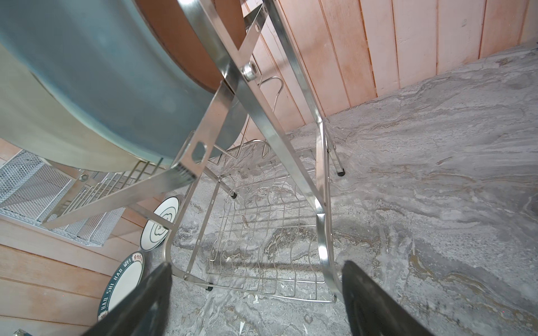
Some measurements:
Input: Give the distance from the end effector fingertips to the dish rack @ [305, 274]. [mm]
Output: Distance is 295 millimeters.
